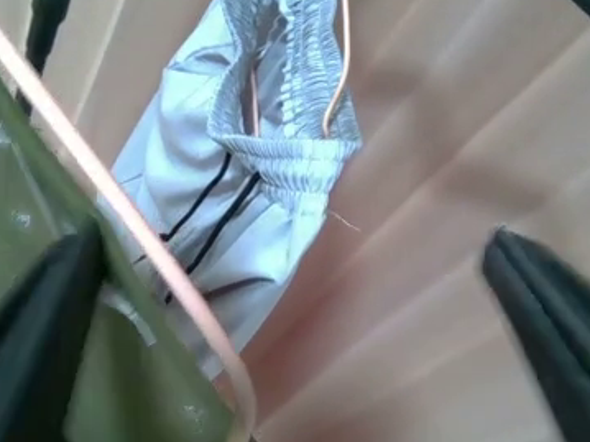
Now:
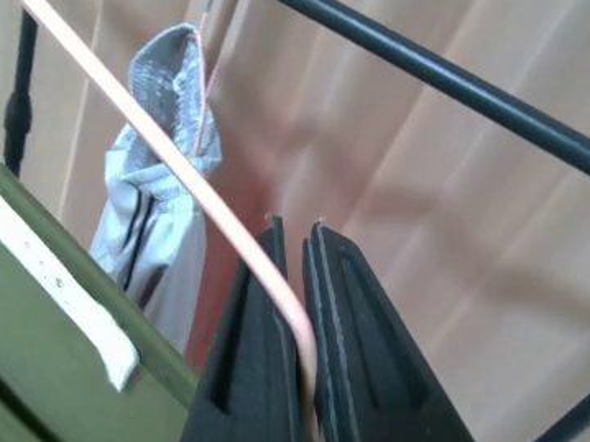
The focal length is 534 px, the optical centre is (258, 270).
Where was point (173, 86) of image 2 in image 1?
[278, 3]
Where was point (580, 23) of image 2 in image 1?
out of view
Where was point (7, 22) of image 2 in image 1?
out of view
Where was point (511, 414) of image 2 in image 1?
[547, 433]
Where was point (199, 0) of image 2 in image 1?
out of view
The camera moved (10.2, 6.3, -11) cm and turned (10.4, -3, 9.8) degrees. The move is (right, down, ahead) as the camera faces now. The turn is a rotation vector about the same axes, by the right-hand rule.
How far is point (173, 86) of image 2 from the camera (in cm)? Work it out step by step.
Match in image 1: (278, 3)
Lens distortion: small
With the camera's turn undone = (278, 3) rotated by (-10.4, 3, -9.8) degrees = (269, 113)
Disparity in x = 269 - 173 = 96 px
Pixels from centre = 269 - 258 = 11 px
Depth = (focal length * move right - pixels from centre * move ahead) / disparity = (534 * 10.2 - 11 * (-11)) / 96 = (5446.8 - (-121)) / 96 = 5567.8 / 96 = 58.0 cm
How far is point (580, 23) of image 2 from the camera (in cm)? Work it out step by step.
Match in image 1: out of view, so can't triangulate
Estimated depth ~ 50.8 cm
